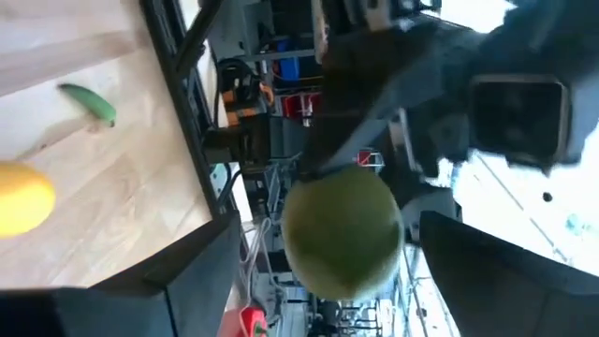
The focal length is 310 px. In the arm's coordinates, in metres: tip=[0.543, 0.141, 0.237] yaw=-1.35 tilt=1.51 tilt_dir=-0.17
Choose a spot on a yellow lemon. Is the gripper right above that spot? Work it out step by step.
Yellow lemon: at (28, 197)
Where the gripper would land: (332, 221)
Error right in the image ≈ 0.025 m (measured parallel to the ground, though from here the point appears left of the landing spot)
Error up in the image ≈ 0.058 m
Image right, in the arm's axes = (cos(yaw), sin(yaw)) = (cos(-1.35), sin(-1.35)) = (0.219, -0.976)
Image up, in the arm's axes = (-sin(yaw), cos(yaw)) = (0.976, 0.219)
Move = error right * image right + error up * image up = 0.025 * (0.219, -0.976) + 0.058 * (0.976, 0.219) = (0.062, -0.012) m
Goal = tip + move = (0.543, 0.141) + (0.062, -0.012) = (0.605, 0.129) m
Length of the move = sqrt(0.062^2 + (-0.012)^2) = 0.063 m
Lined up (within 0.02 m)? 0.063 >= 0.02, so no
